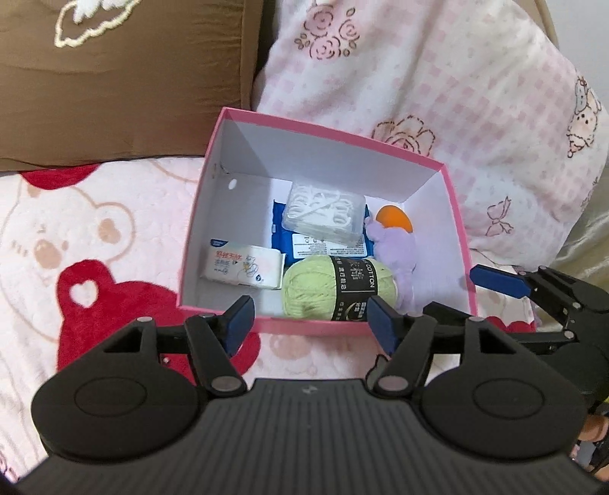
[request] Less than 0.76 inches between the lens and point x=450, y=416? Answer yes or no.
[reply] no
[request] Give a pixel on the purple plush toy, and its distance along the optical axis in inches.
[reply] x=398, y=251, 12.8 inches
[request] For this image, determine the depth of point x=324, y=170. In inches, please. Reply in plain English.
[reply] The camera sees point x=324, y=170 at a depth of 14.0 inches.
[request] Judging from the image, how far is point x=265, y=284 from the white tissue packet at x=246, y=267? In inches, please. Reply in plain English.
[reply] From point x=265, y=284 to the white tissue packet at x=246, y=267 it is 1.1 inches.
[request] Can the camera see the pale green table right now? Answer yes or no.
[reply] no
